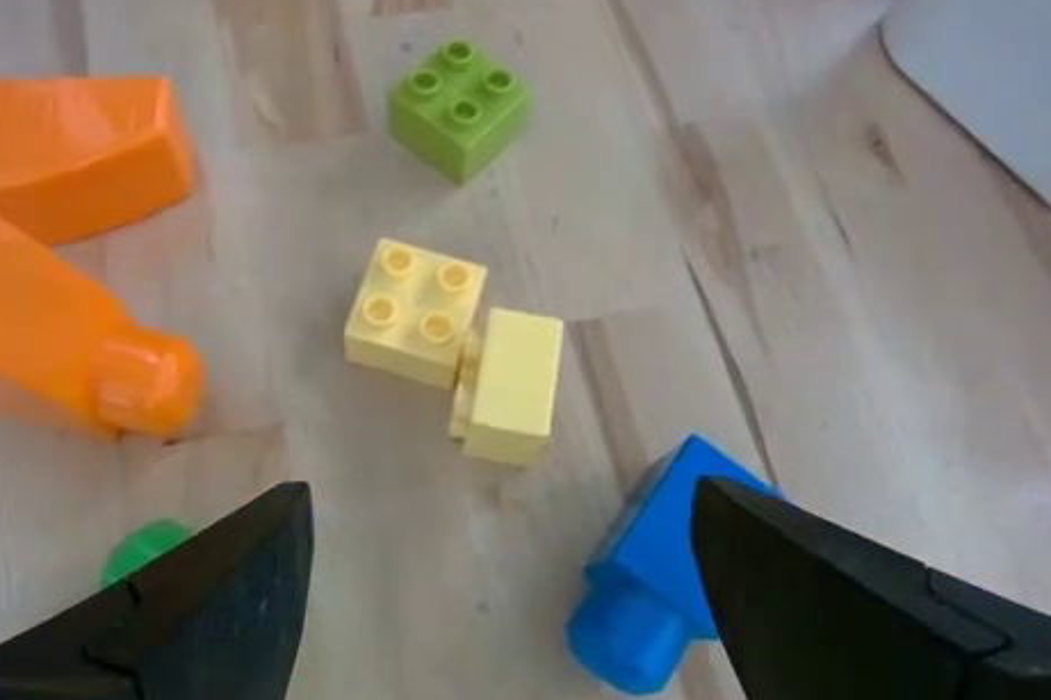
The width of the green block located at (x=461, y=101) is 1.4 inches.
Of the blue block located at (x=644, y=614) and the green block located at (x=461, y=101), the one nearer the lens is the blue block.
The orange block located at (x=67, y=151) is at a depth of 7.8 inches.
